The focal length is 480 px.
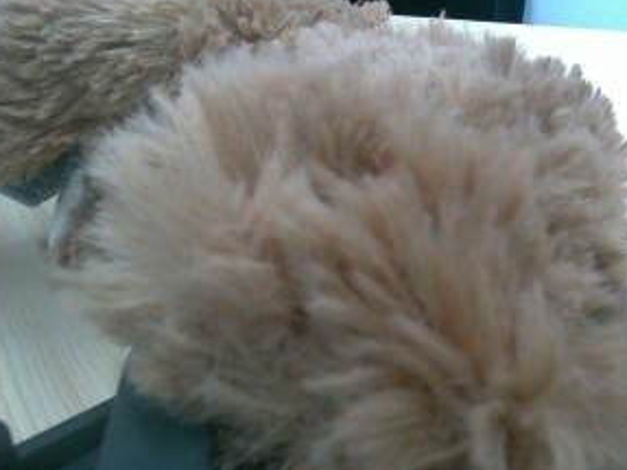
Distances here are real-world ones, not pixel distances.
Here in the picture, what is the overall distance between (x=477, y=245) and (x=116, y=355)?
19.2 cm

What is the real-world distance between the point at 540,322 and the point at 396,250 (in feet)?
0.069

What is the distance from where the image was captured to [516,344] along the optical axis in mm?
58

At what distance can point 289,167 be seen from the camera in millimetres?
71

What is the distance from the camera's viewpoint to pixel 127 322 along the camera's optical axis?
2.79 inches

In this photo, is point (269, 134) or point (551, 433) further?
point (269, 134)

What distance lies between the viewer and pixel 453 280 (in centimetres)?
6.0

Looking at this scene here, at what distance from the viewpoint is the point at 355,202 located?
6.5 centimetres

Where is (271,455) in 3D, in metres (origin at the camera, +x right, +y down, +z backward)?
(-0.005, 0.029, -0.063)

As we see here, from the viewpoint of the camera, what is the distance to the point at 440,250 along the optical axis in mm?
62

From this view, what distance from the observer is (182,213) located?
0.234ft

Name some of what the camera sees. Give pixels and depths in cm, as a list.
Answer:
- teddy bear [363, 263]: 6.2 cm

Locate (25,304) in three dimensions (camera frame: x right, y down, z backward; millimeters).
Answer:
(-148, 36, -261)

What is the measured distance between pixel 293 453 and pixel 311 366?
0.038 ft

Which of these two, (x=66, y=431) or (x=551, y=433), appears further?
(x=66, y=431)

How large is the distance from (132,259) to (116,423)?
0.90 inches

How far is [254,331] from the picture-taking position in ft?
0.209
